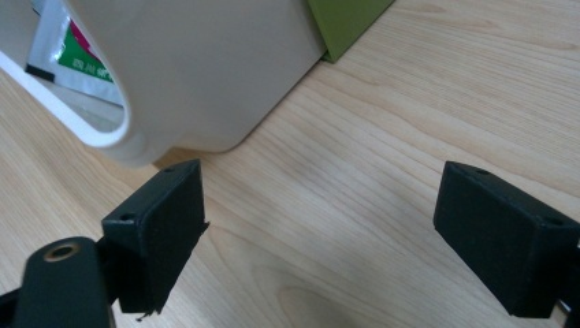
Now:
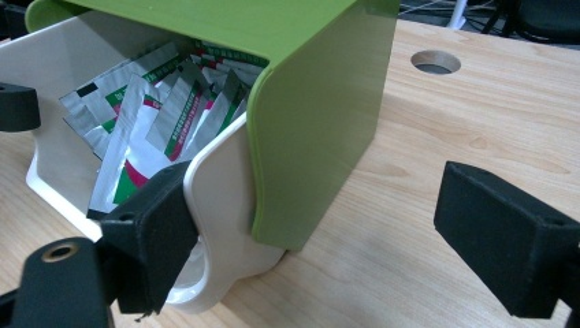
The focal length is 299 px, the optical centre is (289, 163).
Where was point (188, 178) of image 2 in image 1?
moved
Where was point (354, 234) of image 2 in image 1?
[387, 53]
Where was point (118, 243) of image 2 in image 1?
on the gripper
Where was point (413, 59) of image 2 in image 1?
out of view
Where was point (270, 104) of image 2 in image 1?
out of view
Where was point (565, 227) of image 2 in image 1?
on the gripper
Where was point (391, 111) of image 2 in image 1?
out of view
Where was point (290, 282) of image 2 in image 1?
[325, 84]
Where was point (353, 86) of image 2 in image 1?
out of view
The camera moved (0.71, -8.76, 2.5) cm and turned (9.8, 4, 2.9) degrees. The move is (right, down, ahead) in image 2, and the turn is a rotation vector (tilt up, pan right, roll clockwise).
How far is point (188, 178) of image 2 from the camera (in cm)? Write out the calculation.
In image 1: it moved, so can't triangulate
Depth ≈ 7.5 cm
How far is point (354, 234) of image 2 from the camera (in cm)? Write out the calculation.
In image 1: (387, 53)
Lens distortion: small
With the camera's turn undone = (387, 53) rotated by (-9.8, -4, -2.9) degrees = (356, 106)
Shift in y = 106 - 234 = -128 px
Pixels from centre = 106 - 163 = -57 px
Depth = (focal length × move down - pixels from centre × move ahead) / shift = (299 × (-8.76) - (-57) × 2.5) / (-128) = (-2619.24 - (-142.5)) / (-128) = -2476.74 / (-128) = 19.3 cm
